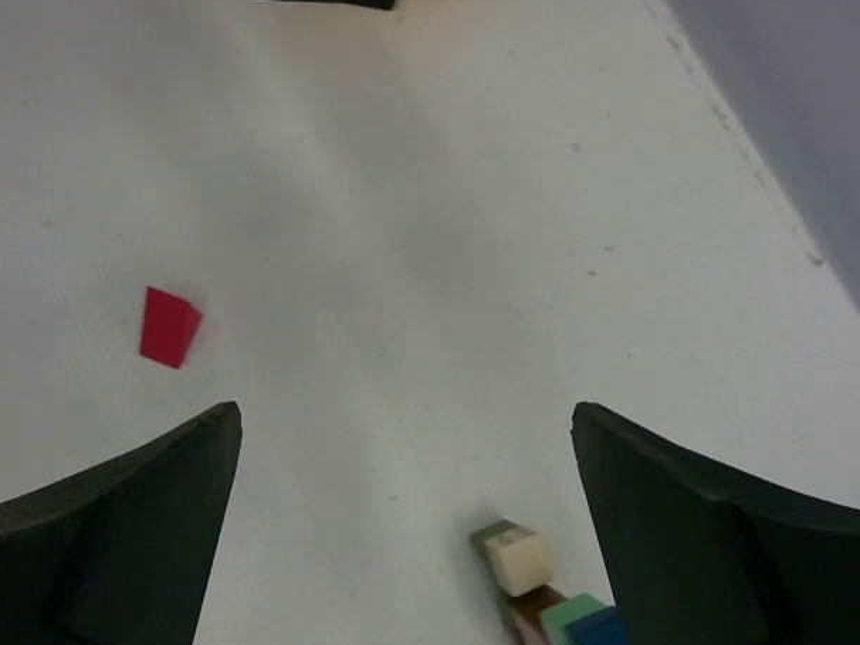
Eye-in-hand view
Operator: would 300 millimetres of forward travel leave the gripper short of the red block at (x=171, y=318)
Robot: no
Operator: In which direction and by how much should the end effector translate sideways to align with the green block at (x=581, y=607)? Reply in plain English.
Robot: To line the gripper up with the green block at (x=581, y=607), it needs to move 86 millimetres right.
Operator: To center the gripper on the red block at (x=171, y=318), go left or right? Reply in plain English.
Robot: With respect to the fingers, the red block at (x=171, y=318) is located on the left.
Operator: Measure the sideways offset of the blue block at (x=596, y=635) from the jaws. Reply in plain English.
Robot: The left/right gap between the gripper fingers and the blue block at (x=596, y=635) measures 85 millimetres right.
